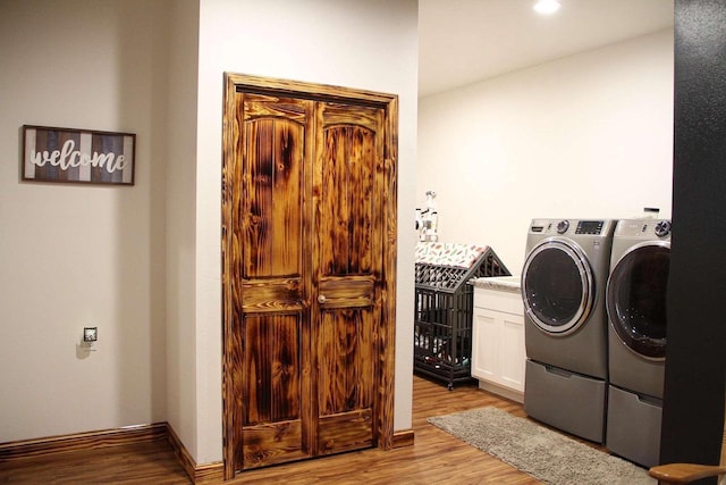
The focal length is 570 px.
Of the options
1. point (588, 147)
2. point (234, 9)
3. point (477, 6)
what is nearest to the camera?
point (234, 9)

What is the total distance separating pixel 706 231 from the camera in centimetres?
235

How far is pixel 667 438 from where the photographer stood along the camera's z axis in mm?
2535

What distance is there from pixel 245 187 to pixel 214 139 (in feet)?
0.97

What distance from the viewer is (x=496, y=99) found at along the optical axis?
5.60 m

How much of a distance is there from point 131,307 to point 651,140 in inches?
150

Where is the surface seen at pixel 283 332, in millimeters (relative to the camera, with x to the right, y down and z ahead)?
(-440, 493, 3127)

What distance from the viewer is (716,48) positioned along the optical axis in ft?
7.57

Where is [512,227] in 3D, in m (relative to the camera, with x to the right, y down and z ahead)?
(1.42, -0.14, 5.43)

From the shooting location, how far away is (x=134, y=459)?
3195 millimetres

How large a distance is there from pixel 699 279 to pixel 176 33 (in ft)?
9.91

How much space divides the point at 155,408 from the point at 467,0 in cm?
325

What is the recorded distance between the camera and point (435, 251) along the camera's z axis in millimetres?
5262

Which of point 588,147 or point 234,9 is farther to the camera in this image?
point 588,147

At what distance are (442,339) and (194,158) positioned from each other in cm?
274

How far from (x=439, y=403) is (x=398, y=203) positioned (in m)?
1.73

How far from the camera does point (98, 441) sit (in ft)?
11.0

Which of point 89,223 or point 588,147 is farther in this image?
point 588,147

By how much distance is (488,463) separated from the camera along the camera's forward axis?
3.21 metres

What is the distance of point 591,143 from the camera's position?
467cm

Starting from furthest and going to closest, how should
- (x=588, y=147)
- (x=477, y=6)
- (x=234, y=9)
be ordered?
(x=588, y=147) → (x=477, y=6) → (x=234, y=9)

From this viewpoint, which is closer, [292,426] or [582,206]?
[292,426]

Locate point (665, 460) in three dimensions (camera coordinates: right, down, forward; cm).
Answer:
(136, 98, 256)
